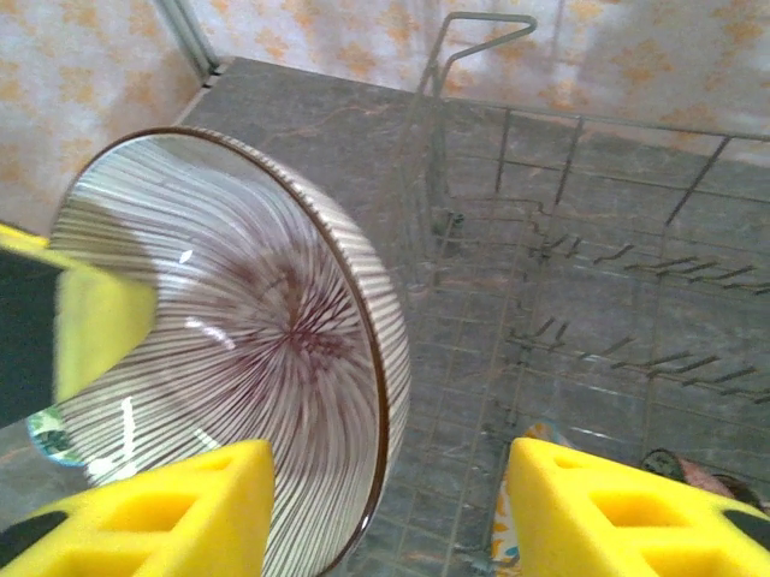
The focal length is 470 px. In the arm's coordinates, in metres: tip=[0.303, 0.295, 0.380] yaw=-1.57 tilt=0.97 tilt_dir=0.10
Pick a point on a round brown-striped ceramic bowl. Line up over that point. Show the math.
Round brown-striped ceramic bowl: pixel (277, 343)
Where the gripper would land: (452, 526)
Offset right in the picture ≈ -0.045 m
Offset up in the picture ≈ 0.045 m
Picture right, in the arm's axes = (cos(yaw), sin(yaw)) = (cos(-1.57), sin(-1.57)) = (0.001, -1.000)
Picture up, in the arm's axes = (-sin(yaw), cos(yaw)) = (1.000, 0.001)
Move = offset right · picture right + offset up · picture up = -0.045 · (0.001, -1.000) + 0.045 · (1.000, 0.001) = (0.045, 0.045) m
Target = tip + move = (0.303, 0.295) + (0.045, 0.045) = (0.348, 0.340) m
Length of the move = √(0.045² + 0.045²) = 0.064 m
Lined up already (within 0.02 m)? 0.064 ≥ 0.02, so no
